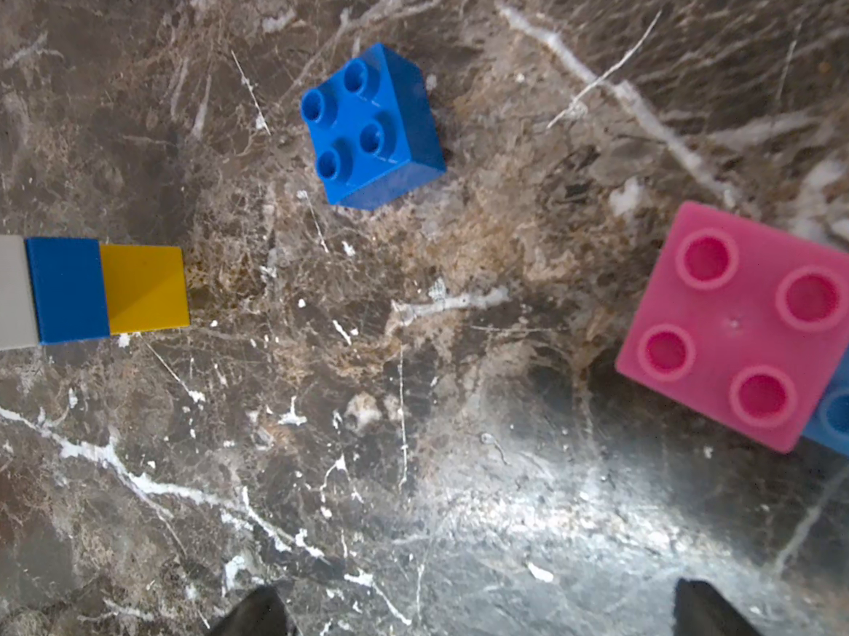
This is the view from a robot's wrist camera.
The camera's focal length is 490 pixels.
Input: Would a gripper moving from the studded blue brick at (378, 154) to the red lego block at (752, 308) need to go rightward in the frame? Answer in JSON.
Output: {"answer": "yes"}
Input: Turned upside down by a half turn, would the image show the small blue brick at (62, 260) in its right half? Answer in JSON.
Output: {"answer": "yes"}
Input: Rotate the picture so its left edge becomes the top. Is the small blue brick at (62, 260) now above or below the studded blue brick at (378, 154)? Answer in JSON.
Output: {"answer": "above"}
